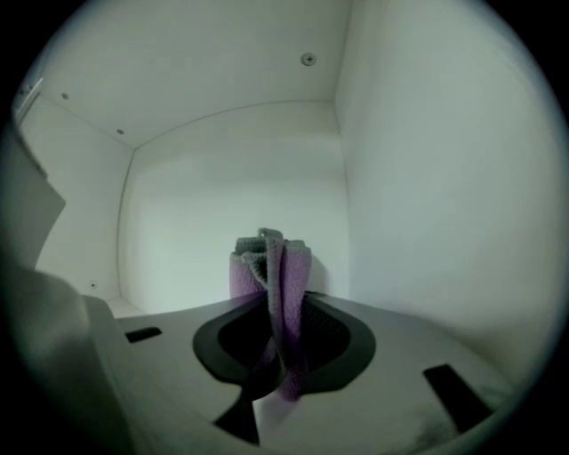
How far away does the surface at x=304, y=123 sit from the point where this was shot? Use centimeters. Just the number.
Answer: 13.3
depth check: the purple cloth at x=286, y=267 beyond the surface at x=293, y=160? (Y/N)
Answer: N
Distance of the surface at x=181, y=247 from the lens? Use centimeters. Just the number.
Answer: 14.0
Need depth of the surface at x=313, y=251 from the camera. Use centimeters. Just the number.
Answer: 12.6
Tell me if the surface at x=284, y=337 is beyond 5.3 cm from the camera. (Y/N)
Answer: Y
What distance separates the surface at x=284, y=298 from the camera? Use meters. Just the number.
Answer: 0.093
